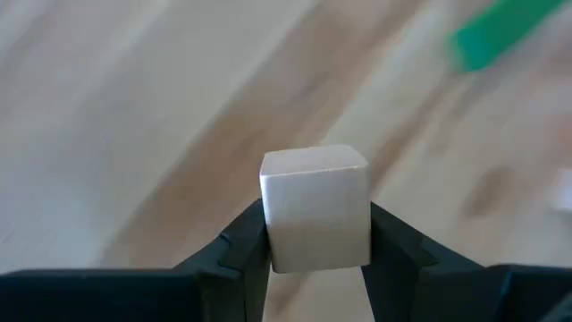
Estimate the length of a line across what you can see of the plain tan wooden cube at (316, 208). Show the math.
Real size ≈ 3.1 cm
Edge pixels: (265, 212), (369, 204)
Apparent size = sqrt((369 - 265)^2 + (212 - 204)^2) = 104 px
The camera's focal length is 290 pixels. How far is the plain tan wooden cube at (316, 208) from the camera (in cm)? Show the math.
Distance = focal length * real size / apparent size = 290 * 3.1 / 104 = 8.6 cm
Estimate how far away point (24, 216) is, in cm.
11.8
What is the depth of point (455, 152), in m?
0.179
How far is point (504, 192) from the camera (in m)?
0.194
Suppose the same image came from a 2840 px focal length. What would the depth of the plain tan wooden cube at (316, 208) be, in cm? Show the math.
Distance = focal length * real size / apparent size = 2840 * 3.1 / 104 = 84.7 cm
